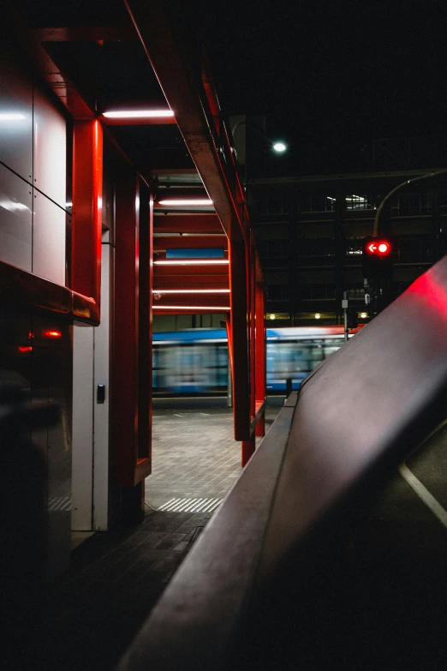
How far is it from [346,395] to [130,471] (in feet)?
12.8

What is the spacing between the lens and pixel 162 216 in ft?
23.3

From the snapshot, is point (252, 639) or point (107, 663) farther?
point (107, 663)

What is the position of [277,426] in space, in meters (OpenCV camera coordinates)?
(0.41, 0.69, 3.55)

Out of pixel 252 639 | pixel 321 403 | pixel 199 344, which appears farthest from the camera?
pixel 199 344

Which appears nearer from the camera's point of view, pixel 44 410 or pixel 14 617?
pixel 14 617

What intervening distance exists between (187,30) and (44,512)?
10.8ft

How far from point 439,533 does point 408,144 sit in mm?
40621

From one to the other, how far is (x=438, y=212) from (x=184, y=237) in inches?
1362

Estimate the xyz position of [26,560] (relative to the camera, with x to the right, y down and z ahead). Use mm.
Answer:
(-1297, 1486, 3064)

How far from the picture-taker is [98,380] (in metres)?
5.14

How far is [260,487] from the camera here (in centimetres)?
162

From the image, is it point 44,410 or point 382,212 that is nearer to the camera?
point 44,410

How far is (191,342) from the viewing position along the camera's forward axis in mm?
20125

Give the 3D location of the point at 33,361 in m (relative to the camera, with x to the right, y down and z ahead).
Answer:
(-1.39, 0.19, 3.40)

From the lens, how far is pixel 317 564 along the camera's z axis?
3.42 feet

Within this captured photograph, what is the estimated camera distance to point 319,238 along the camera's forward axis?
3841 cm

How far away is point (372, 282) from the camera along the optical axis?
51.5 ft

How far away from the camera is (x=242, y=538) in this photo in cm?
120

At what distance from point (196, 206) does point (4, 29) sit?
3.45 metres

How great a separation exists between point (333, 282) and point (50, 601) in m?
36.0

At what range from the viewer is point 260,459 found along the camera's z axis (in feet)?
7.07

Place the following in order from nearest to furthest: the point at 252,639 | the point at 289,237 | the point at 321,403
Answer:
the point at 252,639 < the point at 321,403 < the point at 289,237
